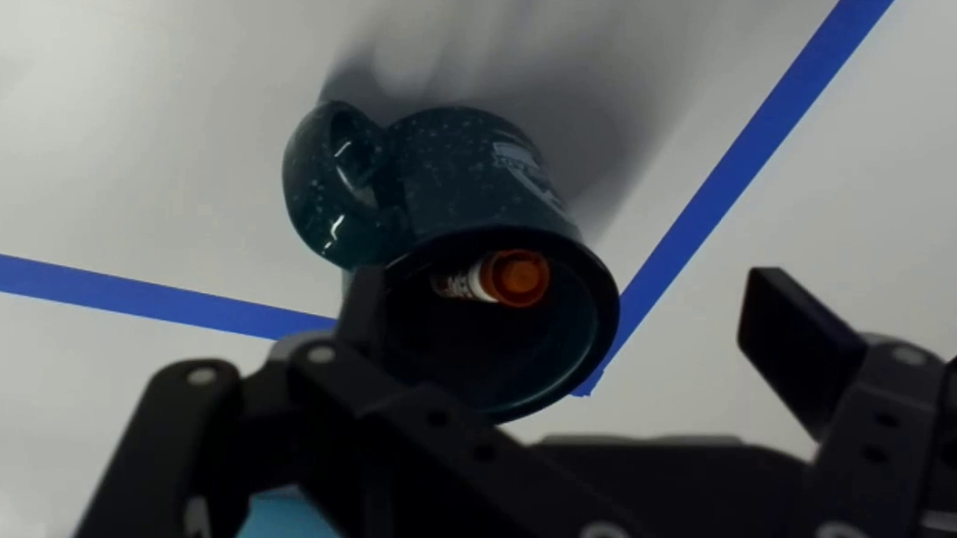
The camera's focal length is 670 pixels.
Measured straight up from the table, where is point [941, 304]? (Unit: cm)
0.0

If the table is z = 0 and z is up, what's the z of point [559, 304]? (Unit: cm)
7.0

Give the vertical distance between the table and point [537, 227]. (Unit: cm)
9.1

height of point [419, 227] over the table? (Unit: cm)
8.3

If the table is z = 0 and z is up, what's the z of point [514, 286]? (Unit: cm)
10.8

